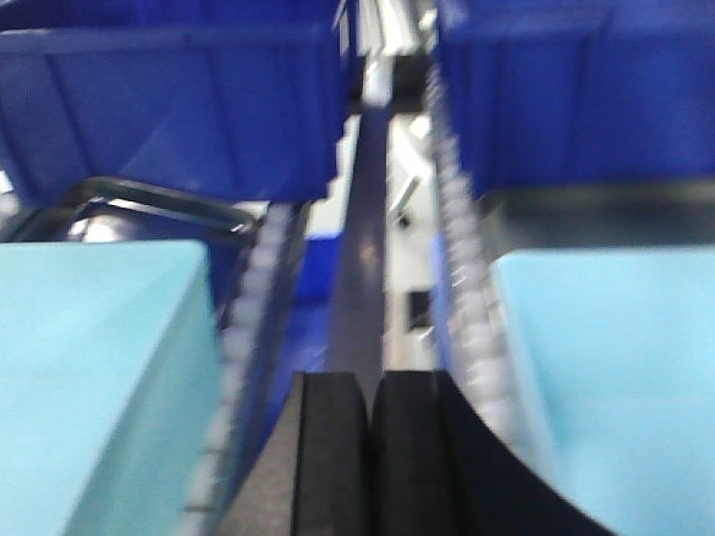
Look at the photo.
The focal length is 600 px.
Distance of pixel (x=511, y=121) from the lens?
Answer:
About 50.9cm.
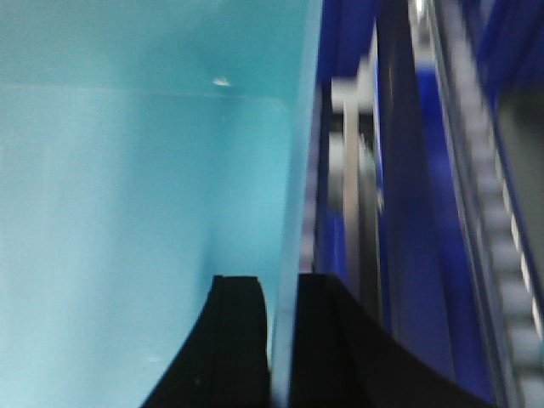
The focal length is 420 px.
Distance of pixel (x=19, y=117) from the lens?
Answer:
About 22.3cm.
